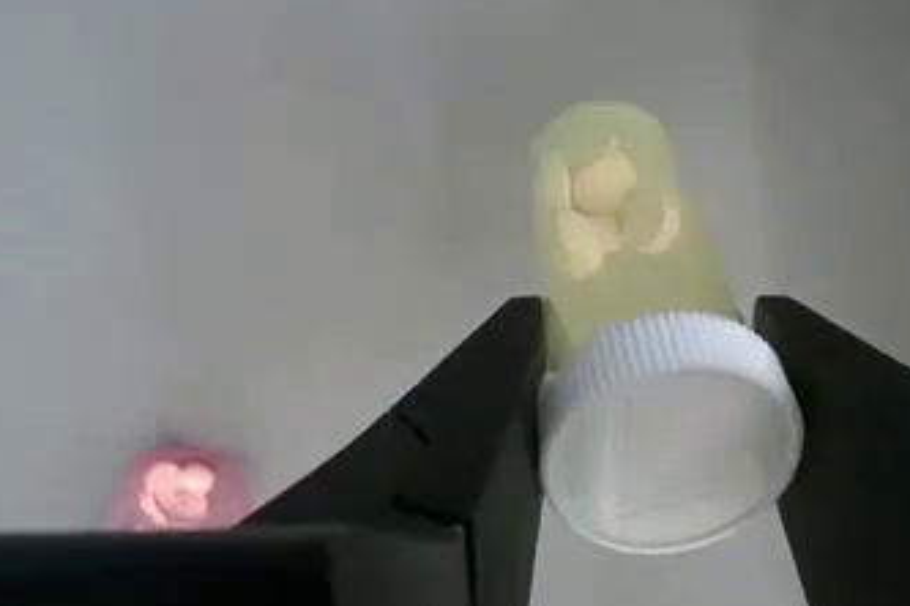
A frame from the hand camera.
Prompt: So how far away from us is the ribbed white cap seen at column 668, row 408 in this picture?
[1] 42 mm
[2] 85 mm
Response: 2

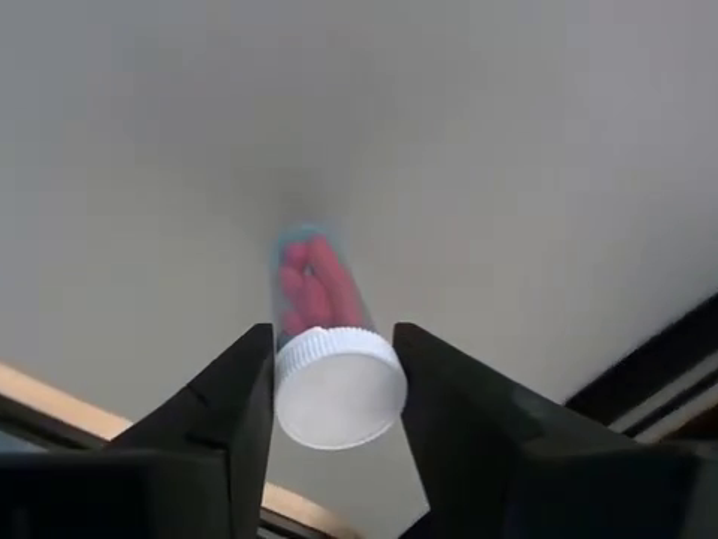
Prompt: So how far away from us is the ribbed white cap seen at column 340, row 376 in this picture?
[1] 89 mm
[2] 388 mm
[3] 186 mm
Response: 1

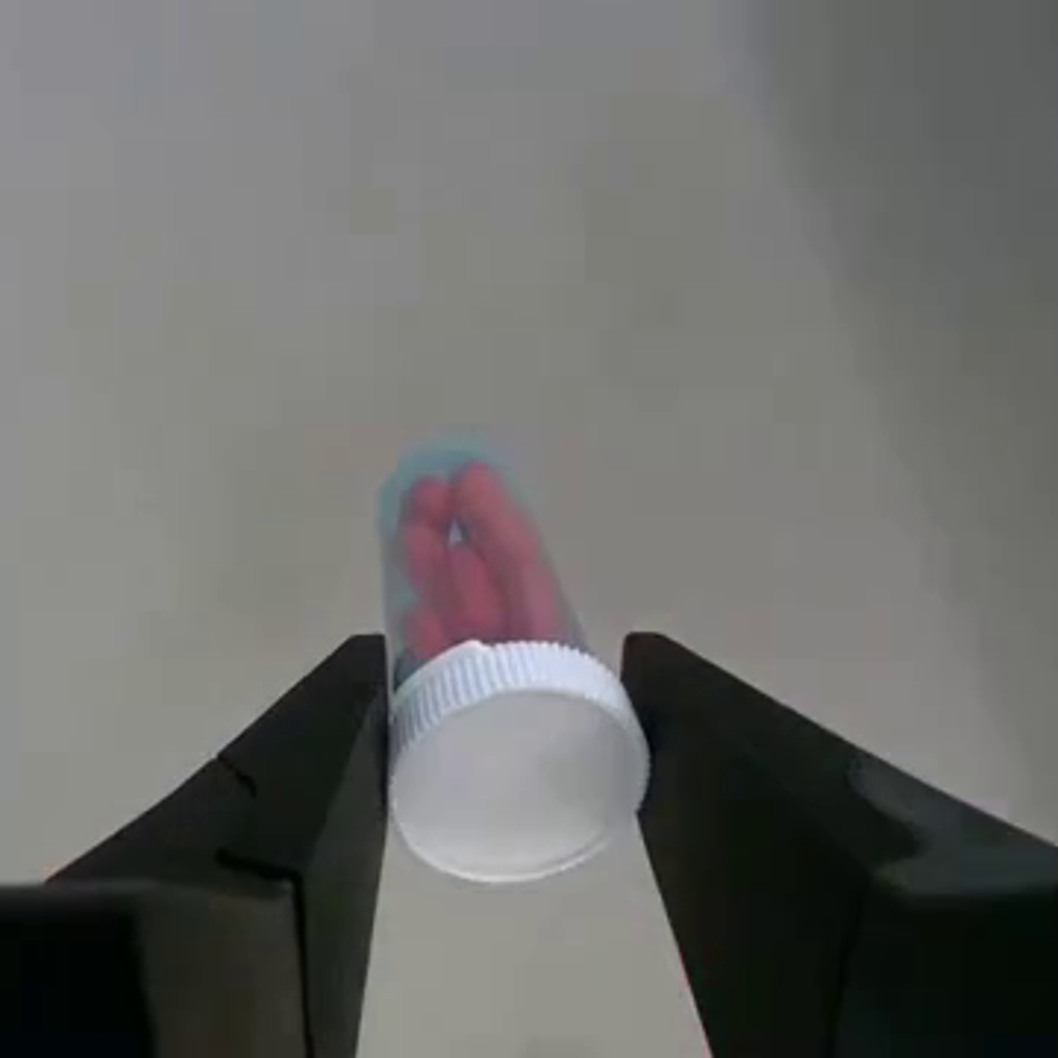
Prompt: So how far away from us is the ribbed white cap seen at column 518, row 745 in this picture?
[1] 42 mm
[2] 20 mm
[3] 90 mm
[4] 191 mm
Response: 3

